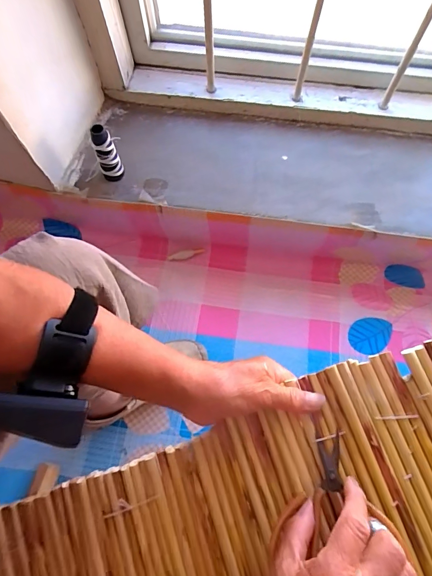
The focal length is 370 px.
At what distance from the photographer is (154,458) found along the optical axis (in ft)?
1.190

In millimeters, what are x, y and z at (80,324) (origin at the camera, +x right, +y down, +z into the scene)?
(-100, 26, 283)

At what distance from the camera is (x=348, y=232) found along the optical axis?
2.038ft

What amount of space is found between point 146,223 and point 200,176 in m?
0.138

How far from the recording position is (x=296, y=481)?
329 mm

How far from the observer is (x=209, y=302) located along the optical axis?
0.739 meters

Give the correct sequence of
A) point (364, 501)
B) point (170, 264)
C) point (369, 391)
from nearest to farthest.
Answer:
point (364, 501) < point (369, 391) < point (170, 264)

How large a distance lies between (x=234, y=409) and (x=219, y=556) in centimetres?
12.8

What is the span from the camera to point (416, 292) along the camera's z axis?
2.386 feet

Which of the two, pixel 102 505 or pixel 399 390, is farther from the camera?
pixel 102 505

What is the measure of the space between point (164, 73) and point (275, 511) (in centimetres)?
73.2

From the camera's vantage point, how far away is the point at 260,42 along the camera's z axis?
64.6 centimetres

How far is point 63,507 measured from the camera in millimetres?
380

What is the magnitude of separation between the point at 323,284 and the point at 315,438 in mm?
456

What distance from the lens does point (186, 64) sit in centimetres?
68.6

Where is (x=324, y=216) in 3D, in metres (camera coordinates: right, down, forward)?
(0.186, -0.123, 0.610)

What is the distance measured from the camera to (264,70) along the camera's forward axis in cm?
65.9

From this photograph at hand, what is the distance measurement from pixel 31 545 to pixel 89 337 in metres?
0.243

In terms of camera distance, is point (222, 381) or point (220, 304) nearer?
point (222, 381)

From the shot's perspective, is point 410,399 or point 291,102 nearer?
point 410,399

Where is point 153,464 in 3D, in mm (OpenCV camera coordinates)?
(-57, 160, 362)

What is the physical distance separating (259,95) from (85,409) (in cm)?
61.9

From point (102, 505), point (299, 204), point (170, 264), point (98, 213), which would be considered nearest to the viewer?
point (102, 505)
